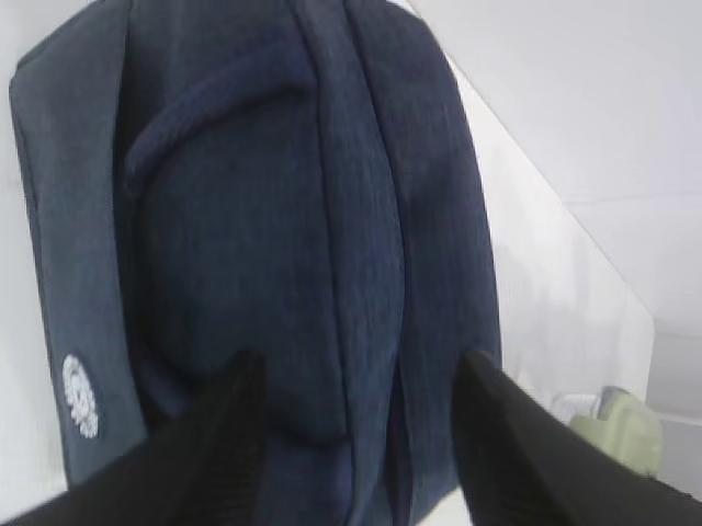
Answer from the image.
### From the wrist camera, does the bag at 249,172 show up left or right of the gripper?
left

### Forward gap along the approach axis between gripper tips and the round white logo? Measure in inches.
3.2

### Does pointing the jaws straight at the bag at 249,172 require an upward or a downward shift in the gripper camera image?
up

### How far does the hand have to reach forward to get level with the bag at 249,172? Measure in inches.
2.0

